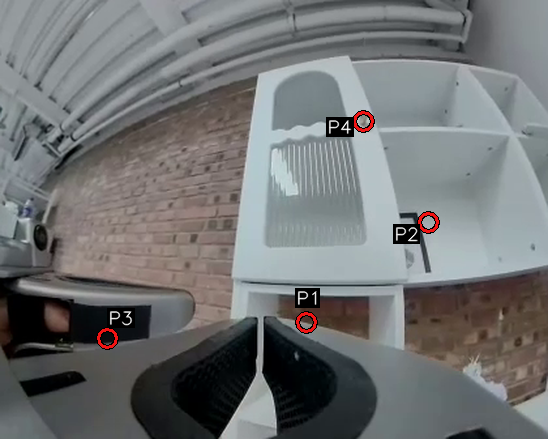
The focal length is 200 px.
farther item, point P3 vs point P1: Point P1.
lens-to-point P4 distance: 15.4 inches.
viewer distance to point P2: 20.0 inches.
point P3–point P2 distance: 27.5 inches.
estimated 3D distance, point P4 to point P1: 22.2 inches.
